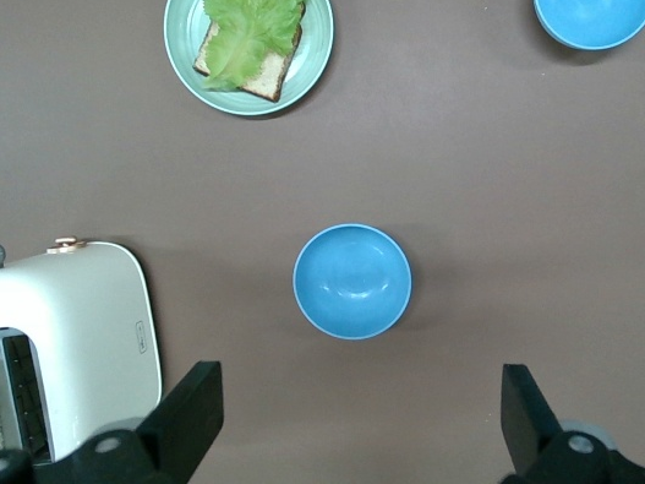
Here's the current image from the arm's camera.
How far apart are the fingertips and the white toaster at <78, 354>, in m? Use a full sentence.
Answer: The distance separating the white toaster at <78, 354> from the fingertips is 0.427 m.
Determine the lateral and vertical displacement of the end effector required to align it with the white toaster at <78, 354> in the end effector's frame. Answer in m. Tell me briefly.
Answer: You'd move 0.297 m to the left and 0.118 m down.
